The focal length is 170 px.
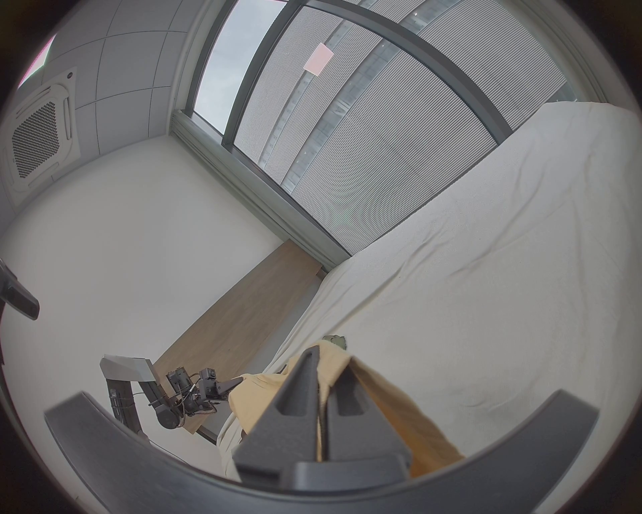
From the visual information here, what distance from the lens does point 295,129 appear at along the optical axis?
111.9 centimetres

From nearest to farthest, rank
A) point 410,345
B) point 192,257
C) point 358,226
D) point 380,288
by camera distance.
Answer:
point 410,345 → point 380,288 → point 192,257 → point 358,226

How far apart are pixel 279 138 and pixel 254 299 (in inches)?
49.34

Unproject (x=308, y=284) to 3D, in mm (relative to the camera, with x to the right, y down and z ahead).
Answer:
(-92, 215, 1381)

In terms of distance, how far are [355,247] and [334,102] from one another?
1094mm

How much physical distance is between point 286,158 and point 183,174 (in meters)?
1.032

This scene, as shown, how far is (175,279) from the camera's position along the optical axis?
913 mm

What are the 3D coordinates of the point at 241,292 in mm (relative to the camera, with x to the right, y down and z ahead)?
(-522, 226, 1080)

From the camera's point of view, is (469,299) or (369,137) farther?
(369,137)

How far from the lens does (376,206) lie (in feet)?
3.874

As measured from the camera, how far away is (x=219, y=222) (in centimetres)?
130.8

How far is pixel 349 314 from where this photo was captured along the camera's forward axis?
2.160ft

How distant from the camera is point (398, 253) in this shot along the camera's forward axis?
0.727 meters

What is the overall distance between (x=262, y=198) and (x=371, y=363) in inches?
53.48

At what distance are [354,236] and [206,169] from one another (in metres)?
1.618

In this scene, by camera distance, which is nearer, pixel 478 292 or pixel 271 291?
pixel 478 292

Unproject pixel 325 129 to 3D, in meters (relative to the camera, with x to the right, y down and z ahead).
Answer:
(0.039, -0.893, 1.036)

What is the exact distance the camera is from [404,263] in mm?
613

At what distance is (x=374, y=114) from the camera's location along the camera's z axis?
0.856 meters

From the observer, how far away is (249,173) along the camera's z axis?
130.1 cm

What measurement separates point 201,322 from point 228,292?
24.9 cm

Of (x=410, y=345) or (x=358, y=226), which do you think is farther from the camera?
(x=358, y=226)

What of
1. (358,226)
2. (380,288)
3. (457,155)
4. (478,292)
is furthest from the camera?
(358,226)
